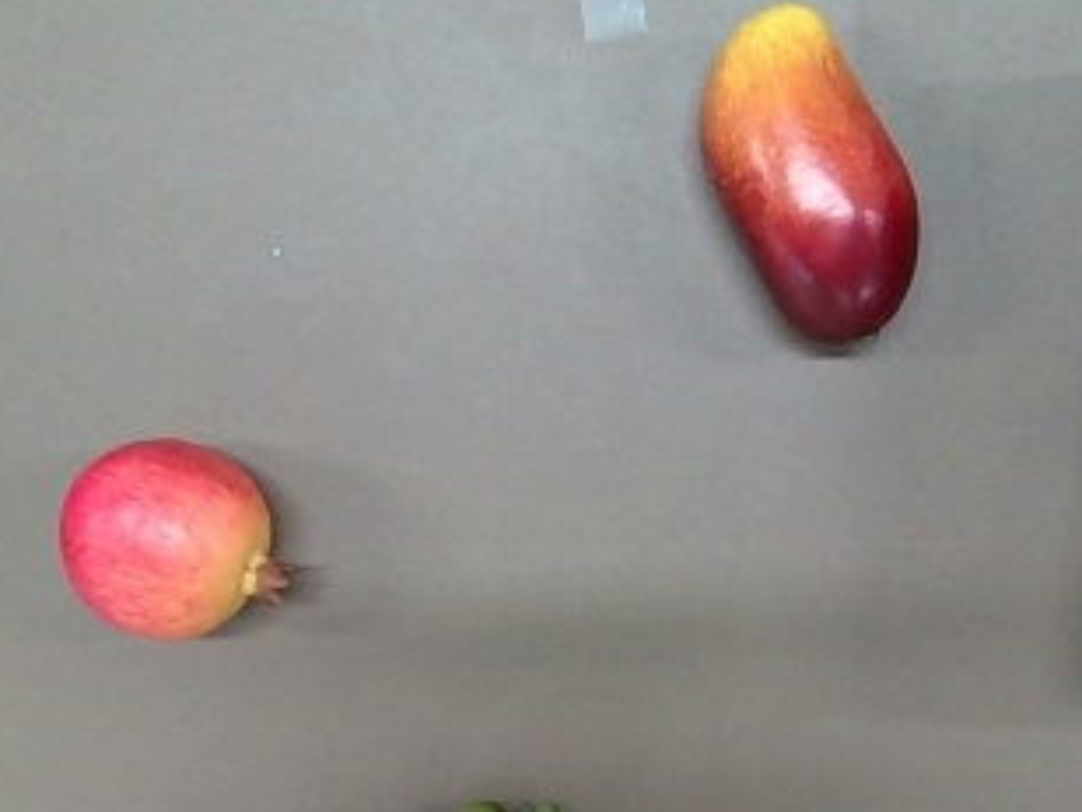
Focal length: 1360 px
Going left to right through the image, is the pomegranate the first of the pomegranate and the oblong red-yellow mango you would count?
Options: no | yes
yes
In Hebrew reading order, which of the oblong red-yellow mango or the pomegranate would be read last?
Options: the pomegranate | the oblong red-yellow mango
the pomegranate
